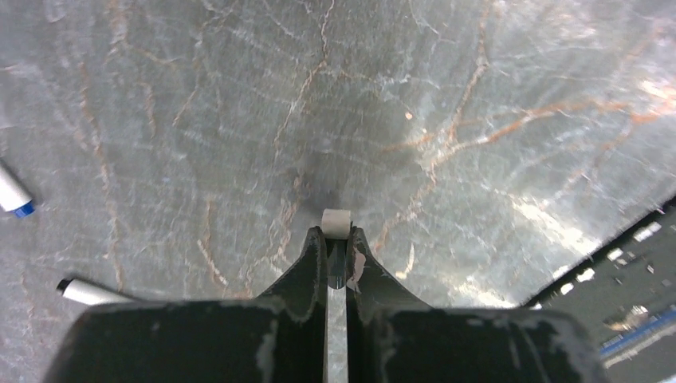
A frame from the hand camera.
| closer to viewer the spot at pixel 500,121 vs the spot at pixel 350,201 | the spot at pixel 500,121 |
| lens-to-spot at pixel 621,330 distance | 195 mm |
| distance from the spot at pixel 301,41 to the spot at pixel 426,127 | 57 mm |
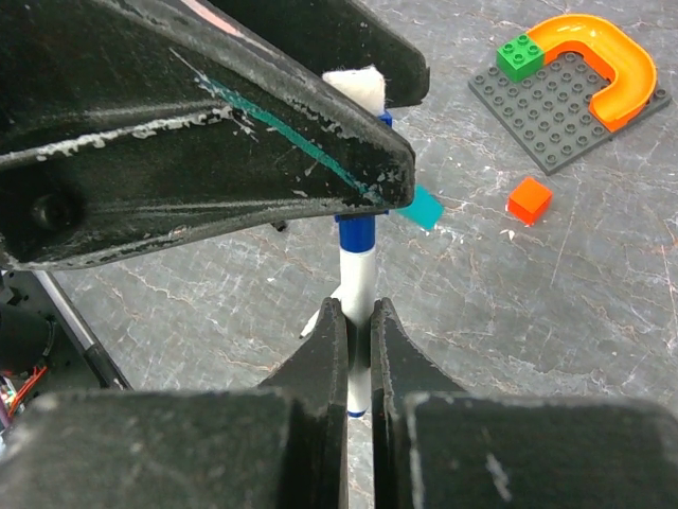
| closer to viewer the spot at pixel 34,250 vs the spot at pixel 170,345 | the spot at pixel 34,250 |
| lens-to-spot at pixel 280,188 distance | 93 mm |
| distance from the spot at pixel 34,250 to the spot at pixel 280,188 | 52 mm |
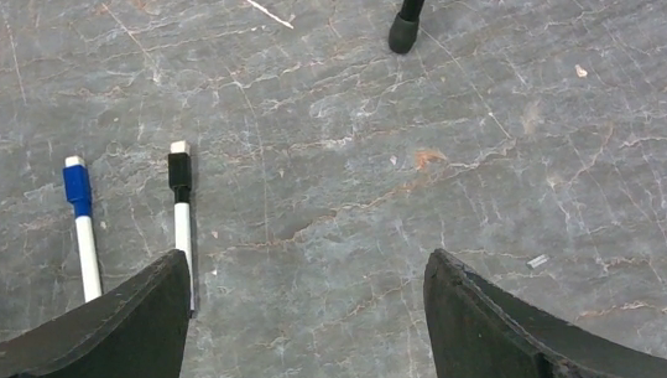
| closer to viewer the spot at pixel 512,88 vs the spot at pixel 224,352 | the spot at pixel 224,352 |
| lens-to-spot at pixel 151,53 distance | 375 mm |
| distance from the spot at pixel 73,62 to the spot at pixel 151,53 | 56 mm |
